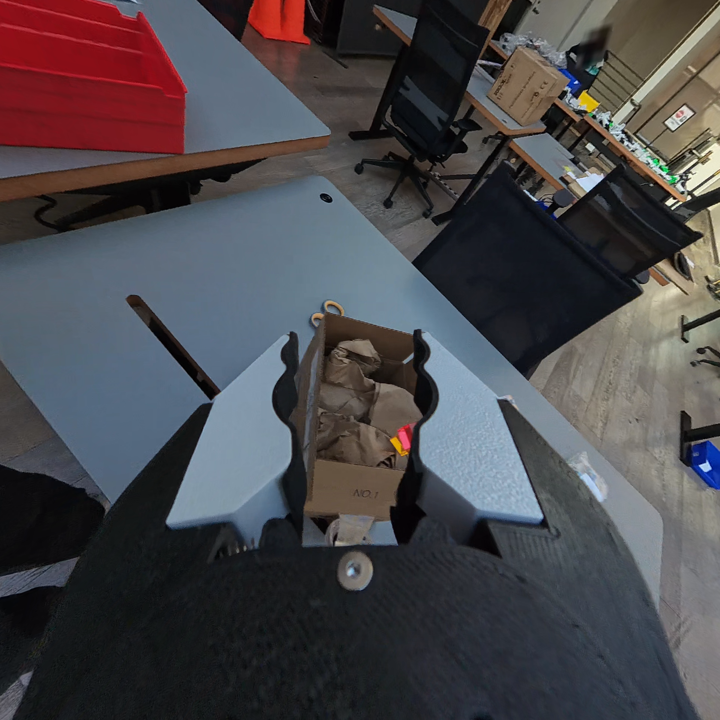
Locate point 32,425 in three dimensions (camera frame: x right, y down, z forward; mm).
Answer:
(-1026, 205, 946)

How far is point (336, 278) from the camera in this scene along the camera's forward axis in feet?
2.223

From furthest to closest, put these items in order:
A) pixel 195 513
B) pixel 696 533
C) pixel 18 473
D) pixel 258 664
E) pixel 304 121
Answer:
pixel 696 533
pixel 304 121
pixel 18 473
pixel 195 513
pixel 258 664

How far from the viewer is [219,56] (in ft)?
2.362

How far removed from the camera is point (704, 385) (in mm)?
2940

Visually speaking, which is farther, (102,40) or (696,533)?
(696,533)

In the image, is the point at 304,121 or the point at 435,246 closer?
the point at 304,121

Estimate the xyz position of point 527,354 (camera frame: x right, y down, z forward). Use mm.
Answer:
(471, -16, 850)

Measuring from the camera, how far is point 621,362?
255.0cm

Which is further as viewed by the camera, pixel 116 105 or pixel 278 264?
pixel 278 264

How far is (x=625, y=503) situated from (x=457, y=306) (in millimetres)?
619

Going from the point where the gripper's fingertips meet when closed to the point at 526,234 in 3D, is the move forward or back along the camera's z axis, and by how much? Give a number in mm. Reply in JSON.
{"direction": "forward", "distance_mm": 598}

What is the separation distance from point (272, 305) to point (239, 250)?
0.144 m

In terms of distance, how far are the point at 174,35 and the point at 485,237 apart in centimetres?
87.1

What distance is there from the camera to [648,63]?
4874 mm

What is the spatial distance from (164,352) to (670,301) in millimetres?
5288

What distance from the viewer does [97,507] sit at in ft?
2.750

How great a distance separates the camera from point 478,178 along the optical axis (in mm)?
2283

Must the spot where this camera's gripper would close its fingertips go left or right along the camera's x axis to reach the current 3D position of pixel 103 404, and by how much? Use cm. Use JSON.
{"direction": "left", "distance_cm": 34.2}

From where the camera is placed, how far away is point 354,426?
41.8 cm

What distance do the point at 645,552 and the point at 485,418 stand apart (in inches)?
35.14

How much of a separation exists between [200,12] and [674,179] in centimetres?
405.6

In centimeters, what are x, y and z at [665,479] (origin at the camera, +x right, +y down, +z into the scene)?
(205.5, 80.2, 203.0)

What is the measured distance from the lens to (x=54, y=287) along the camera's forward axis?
1.469 feet

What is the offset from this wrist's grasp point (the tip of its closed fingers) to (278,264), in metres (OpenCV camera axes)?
(-0.170, -0.186, 0.479)

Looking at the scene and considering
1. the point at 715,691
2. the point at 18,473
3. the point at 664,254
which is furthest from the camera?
the point at 715,691

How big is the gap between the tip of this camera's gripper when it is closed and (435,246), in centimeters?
82.8
